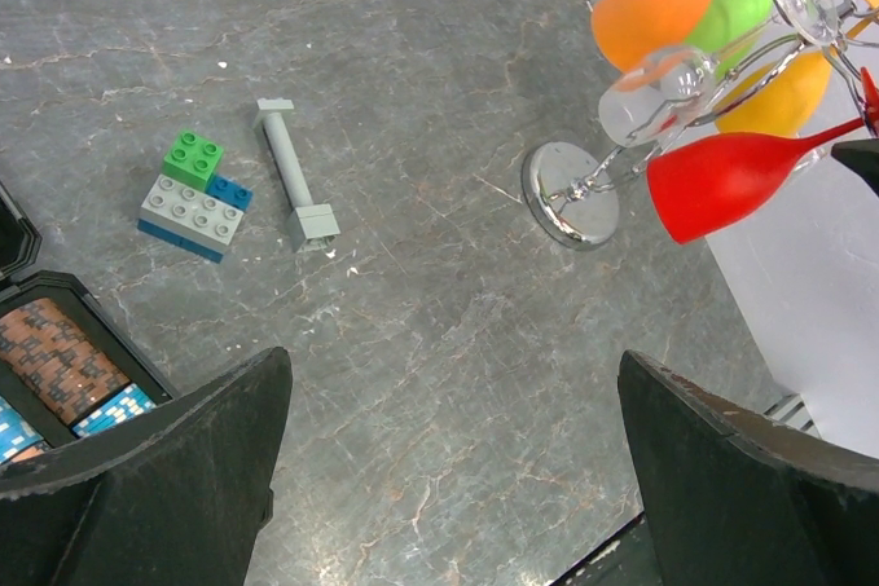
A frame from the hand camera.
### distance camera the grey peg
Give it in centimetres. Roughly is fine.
47

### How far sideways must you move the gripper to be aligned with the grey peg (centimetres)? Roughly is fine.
left: 12

